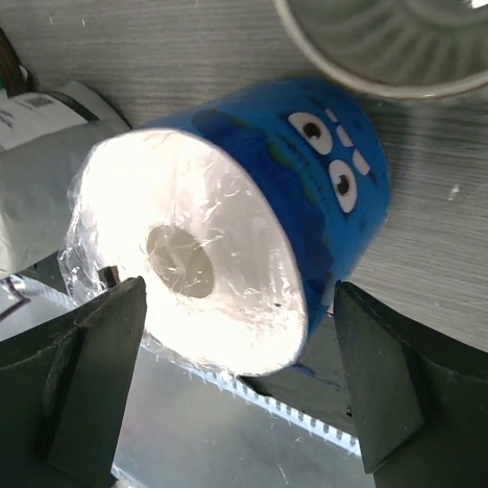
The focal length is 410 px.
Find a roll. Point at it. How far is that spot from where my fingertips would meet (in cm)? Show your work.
Where the fingertips would meet: at (236, 286), depth ≈ 14.9 cm
Roll: at (244, 201), depth ≈ 12.4 cm
Forward = object depth − fingertip depth = 12.4 − 14.9 = -2.5 cm
Right of the fingertips ≈ 0.3 cm
Down from the fingertips ≈ -2.9 cm
Distance = √(forward² + right² + down²) = √((-2.5)² + 0.3² + (-2.9)²) = 3.8 cm
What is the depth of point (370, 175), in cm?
17.4
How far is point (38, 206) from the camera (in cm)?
23.1
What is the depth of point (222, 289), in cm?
14.4
